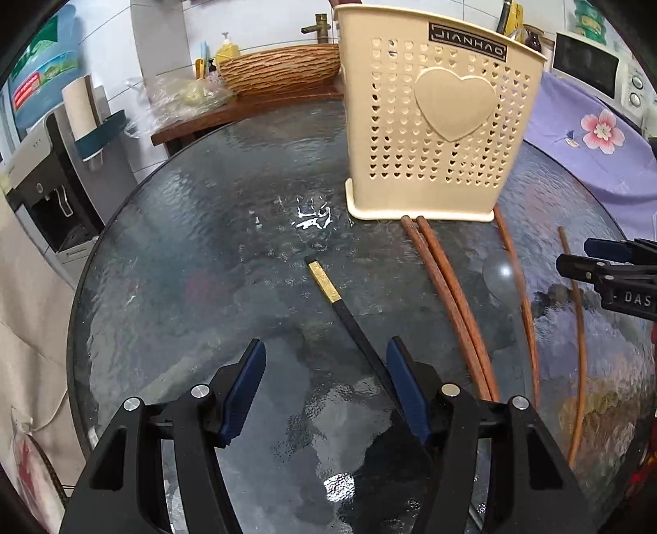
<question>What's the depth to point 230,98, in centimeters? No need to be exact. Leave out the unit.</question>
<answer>56</answer>
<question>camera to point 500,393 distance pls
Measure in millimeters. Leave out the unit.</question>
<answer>104</answer>
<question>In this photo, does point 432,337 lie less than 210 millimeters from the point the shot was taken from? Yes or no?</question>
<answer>Yes</answer>
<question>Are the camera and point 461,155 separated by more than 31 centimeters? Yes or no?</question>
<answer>No</answer>
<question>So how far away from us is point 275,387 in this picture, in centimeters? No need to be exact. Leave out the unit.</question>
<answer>12</answer>
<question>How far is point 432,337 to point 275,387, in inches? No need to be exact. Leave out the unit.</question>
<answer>4</answer>
